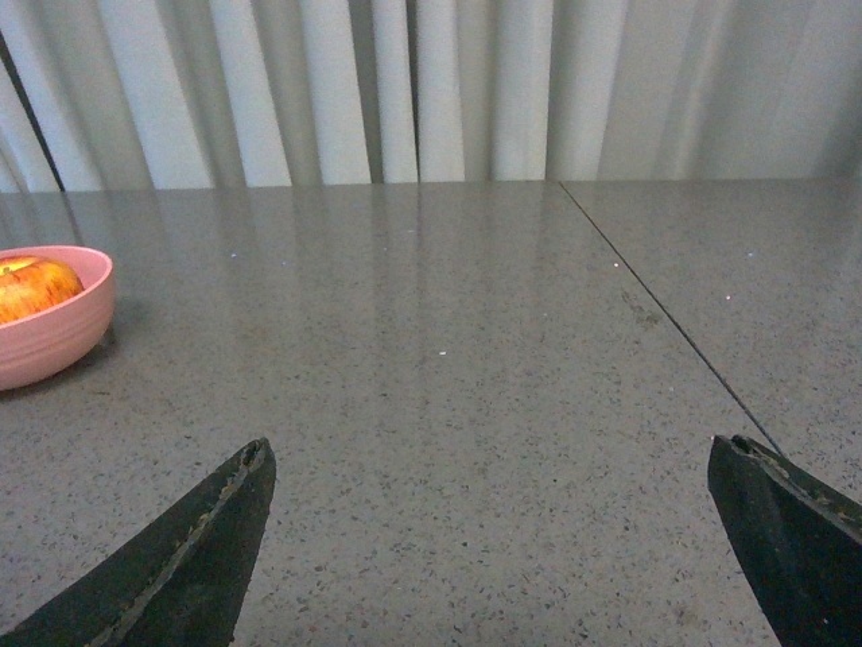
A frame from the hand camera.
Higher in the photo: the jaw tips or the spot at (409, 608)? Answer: The jaw tips are higher in the photo.
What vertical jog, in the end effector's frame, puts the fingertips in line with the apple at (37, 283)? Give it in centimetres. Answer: Move the gripper 7.2 centimetres down.
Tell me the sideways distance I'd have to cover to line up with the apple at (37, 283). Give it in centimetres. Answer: About 25.7 centimetres left, I think.
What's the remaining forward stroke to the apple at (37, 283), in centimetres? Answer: That'd be 22.7 centimetres.
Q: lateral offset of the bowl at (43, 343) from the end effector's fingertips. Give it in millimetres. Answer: About 236 millimetres left, I think.
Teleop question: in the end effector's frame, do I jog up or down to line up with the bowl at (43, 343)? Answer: Move the gripper down.
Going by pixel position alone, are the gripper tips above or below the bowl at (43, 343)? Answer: The gripper tips appear below the bowl at (43, 343) in the 2D image.
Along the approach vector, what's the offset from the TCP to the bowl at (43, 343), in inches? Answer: About 7.4 inches, forward only.
